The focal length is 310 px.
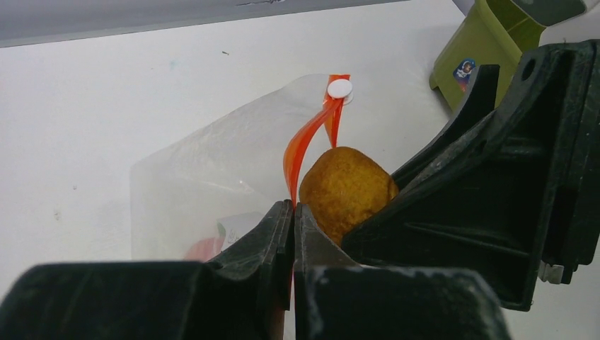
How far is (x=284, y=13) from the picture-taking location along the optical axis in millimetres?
569

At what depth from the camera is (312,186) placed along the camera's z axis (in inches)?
6.66

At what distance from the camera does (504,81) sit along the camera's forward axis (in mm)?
415

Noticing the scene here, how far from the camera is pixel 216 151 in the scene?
1.361 feet

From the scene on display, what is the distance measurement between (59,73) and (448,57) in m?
0.583

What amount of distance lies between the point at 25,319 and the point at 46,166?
43.0cm

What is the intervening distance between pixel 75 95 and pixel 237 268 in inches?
18.03

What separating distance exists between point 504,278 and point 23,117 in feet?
1.683

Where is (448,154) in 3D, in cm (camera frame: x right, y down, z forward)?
(6.7, -0.9, 14.3)

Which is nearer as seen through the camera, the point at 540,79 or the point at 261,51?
the point at 540,79

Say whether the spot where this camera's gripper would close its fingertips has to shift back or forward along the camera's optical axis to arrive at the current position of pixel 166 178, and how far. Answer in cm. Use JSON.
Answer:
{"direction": "forward", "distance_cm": 23.6}

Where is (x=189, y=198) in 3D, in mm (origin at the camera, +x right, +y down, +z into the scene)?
(-143, 31, 382)

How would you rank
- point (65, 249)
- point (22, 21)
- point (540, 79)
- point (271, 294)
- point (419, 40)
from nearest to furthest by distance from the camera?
1. point (271, 294)
2. point (540, 79)
3. point (65, 249)
4. point (22, 21)
5. point (419, 40)

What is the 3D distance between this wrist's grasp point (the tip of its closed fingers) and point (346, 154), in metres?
0.045

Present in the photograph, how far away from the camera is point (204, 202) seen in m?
0.384

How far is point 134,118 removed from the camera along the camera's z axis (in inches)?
16.15

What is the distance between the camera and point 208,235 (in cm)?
36.6

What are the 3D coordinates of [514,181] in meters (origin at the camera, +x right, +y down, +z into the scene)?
(0.085, 0.003, 0.122)

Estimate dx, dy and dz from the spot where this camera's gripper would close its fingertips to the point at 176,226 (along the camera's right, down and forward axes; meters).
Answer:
(-0.147, 0.046, 0.215)

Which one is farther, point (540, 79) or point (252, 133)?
point (252, 133)

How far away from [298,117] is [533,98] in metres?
0.376

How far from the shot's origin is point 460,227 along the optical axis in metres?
0.135

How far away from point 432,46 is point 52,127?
25.97 inches

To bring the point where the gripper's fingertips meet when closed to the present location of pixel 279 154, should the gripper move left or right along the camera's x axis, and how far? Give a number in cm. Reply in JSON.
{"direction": "left", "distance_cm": 3.0}

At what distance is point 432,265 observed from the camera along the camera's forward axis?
14.2cm

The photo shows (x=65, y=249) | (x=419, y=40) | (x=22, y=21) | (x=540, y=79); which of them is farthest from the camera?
(x=419, y=40)
